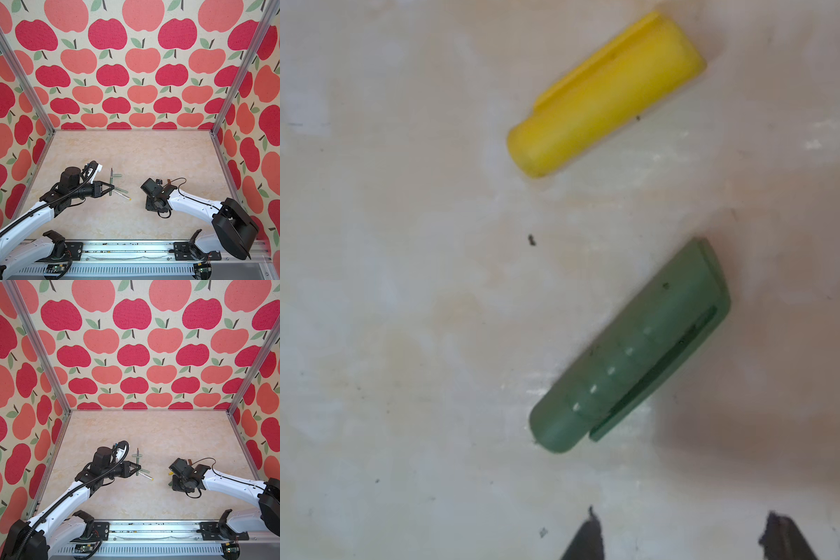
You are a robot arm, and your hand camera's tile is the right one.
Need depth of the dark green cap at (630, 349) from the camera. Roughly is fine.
around 0.10 metres
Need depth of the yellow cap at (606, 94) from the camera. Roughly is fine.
around 0.09 metres
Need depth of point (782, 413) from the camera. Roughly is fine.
around 0.10 metres
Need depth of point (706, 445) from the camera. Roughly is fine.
around 0.11 metres
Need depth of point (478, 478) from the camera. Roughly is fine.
around 0.14 metres
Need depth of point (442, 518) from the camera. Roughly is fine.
around 0.15 metres
